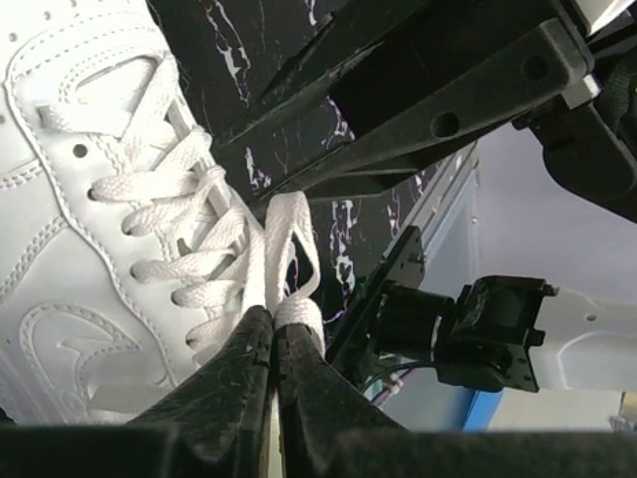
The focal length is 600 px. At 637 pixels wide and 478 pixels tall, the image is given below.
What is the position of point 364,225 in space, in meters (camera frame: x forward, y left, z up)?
(0.504, -0.038, 0.011)

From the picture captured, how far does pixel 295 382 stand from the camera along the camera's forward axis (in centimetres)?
9.2

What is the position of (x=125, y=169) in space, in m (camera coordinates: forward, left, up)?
(0.173, 0.057, 0.021)

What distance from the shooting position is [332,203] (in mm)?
450

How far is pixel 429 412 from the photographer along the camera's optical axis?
0.746 meters

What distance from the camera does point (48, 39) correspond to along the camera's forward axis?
159 mm

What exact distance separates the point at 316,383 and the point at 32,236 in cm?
11.5

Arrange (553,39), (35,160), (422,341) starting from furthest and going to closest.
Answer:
(422,341), (553,39), (35,160)

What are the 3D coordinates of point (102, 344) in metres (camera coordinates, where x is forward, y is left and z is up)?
(0.182, 0.068, -0.033)

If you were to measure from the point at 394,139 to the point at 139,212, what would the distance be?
8.9 cm

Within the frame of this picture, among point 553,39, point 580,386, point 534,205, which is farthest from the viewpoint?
point 534,205

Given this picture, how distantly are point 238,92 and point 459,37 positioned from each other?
163 millimetres

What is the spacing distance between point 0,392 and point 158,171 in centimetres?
12.1

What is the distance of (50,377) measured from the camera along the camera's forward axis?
188 millimetres

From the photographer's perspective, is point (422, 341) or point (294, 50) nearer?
point (294, 50)

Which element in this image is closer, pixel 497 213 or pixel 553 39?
pixel 553 39

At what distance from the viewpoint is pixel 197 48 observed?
30.0 centimetres

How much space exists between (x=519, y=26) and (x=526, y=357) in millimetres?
312

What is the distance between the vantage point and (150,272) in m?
0.174

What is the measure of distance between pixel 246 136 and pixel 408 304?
0.339 meters

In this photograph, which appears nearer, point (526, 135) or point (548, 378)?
point (548, 378)

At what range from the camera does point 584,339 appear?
42.9cm

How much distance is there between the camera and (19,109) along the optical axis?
0.513ft
